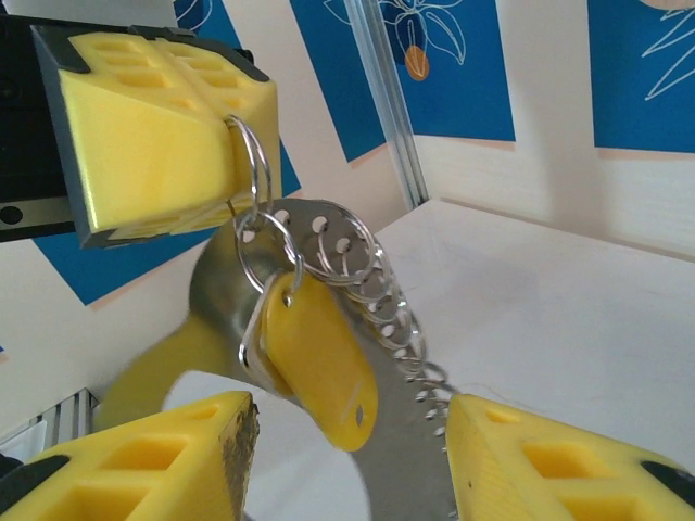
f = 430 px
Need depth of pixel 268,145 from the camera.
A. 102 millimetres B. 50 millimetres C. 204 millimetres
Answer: A
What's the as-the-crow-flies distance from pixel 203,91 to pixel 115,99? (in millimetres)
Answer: 19 millimetres
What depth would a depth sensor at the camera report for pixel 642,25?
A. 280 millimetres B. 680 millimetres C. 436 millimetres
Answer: C
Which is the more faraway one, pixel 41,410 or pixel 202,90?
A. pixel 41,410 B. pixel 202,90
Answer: A
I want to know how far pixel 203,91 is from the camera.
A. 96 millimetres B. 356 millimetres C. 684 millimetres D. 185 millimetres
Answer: A
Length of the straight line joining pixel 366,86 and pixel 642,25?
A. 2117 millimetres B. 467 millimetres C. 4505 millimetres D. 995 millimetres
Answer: B
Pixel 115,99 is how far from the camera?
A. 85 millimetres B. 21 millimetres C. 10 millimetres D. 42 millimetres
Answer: A
